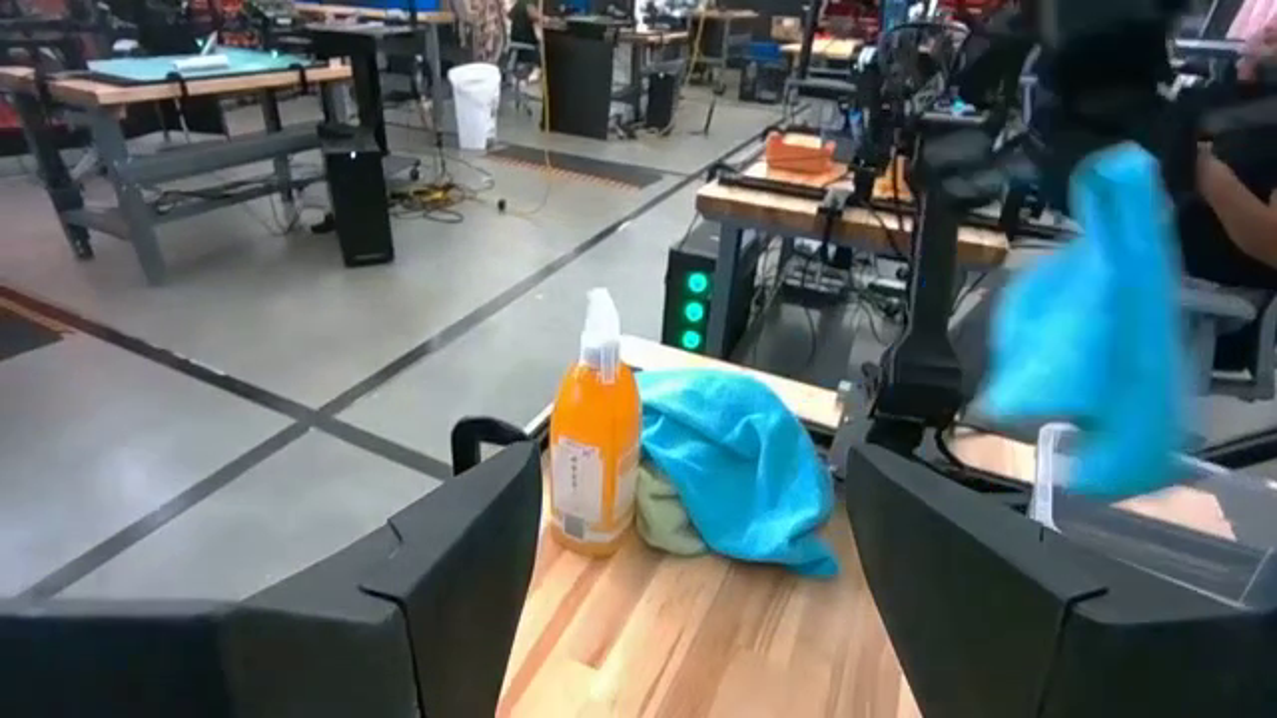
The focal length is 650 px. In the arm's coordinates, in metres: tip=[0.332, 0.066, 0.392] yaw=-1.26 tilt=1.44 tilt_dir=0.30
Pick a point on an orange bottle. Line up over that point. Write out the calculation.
Orange bottle: at (595, 427)
Where the gripper would land: below the picture
Offset right in the picture ≈ -0.039 m
Offset up in the picture ≈ 0.373 m
Picture right, in the arm's axes = (cos(yaw), sin(yaw)) = (cos(-1.26), sin(-1.26)) = (0.306, -0.952)
Picture up, in the arm's axes = (-sin(yaw), cos(yaw)) = (0.952, 0.306)
Move = offset right × picture right + offset up × picture up = -0.039 × (0.306, -0.952) + 0.373 × (0.952, 0.306) = (0.343, 0.151) m
Goal = tip + move = (0.332, 0.066) + (0.343, 0.151) = (0.675, 0.217) m
Distance to move = √(0.343² + 0.151²) = 0.375 m
Lined up to begin with (within 0.02 m)? 0.375 ≥ 0.02, so no
